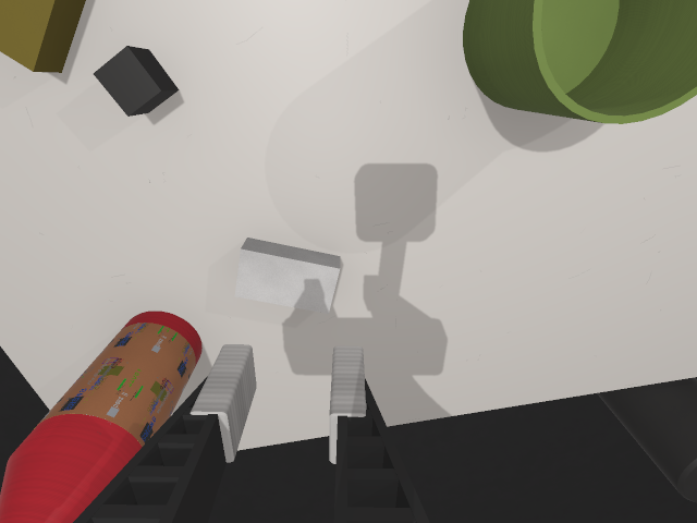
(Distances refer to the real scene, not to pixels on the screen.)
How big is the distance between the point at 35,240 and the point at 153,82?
0.478 ft

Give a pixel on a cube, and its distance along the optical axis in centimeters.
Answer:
[136,81], 18.5 centimeters

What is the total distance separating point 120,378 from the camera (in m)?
0.211

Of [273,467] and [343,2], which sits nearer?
[343,2]

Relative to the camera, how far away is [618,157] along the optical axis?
230mm

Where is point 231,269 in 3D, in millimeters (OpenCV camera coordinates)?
(-82, 6, 258)

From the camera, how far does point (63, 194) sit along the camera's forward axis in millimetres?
232

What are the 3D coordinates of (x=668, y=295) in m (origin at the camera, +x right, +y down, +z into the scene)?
(0.238, 0.026, 0.276)

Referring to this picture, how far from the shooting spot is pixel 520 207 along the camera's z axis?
0.243 m

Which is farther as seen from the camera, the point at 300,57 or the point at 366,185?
the point at 366,185

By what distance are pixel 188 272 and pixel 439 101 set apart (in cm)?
19.7

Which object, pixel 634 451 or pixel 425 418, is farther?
pixel 634 451

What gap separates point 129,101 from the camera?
18.9 centimetres

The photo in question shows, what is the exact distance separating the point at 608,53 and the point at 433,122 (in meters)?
0.095

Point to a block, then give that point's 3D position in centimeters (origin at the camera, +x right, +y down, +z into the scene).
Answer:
(286, 276), at (-4.0, 1.0, 24.0)

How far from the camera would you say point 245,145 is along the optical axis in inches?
8.74

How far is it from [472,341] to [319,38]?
0.233m

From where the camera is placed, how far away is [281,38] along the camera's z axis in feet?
0.651

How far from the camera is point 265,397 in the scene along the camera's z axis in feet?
1.019

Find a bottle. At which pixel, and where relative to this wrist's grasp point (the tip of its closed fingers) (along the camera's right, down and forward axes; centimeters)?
(100, 421), offset (-10.8, 4.6, 6.8)
